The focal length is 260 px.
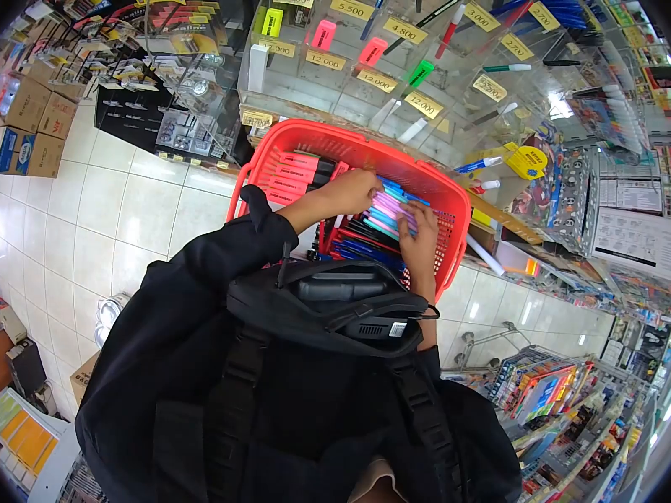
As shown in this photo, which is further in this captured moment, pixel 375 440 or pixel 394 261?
pixel 394 261

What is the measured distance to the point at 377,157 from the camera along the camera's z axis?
50.8cm

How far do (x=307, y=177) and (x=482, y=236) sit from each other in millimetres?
997

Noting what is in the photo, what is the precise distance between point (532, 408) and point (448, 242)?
1364 mm

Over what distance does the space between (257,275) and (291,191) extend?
0.814 ft

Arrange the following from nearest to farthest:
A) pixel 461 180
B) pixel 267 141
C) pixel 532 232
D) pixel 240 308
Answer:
1. pixel 240 308
2. pixel 267 141
3. pixel 461 180
4. pixel 532 232

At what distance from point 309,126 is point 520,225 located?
1.699 ft

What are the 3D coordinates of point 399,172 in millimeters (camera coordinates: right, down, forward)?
(135, -166, 518)

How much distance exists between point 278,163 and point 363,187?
0.180 metres

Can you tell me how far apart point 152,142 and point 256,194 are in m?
0.987

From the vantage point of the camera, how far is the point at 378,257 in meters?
0.528

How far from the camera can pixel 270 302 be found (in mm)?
257

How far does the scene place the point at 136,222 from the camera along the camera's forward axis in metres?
1.073

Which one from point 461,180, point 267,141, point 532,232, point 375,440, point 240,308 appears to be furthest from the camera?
point 532,232

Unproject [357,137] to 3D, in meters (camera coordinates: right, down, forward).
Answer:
(0.034, -0.178, 0.374)

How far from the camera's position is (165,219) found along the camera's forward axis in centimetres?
114.6

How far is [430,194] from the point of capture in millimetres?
517

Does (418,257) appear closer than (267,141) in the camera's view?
No

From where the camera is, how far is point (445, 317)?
5.211ft

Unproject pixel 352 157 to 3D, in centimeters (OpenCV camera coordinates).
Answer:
(3.5, -19.2, 50.8)

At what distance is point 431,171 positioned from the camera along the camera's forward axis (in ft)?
1.344

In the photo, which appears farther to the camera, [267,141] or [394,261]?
[394,261]

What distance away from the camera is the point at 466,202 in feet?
1.421
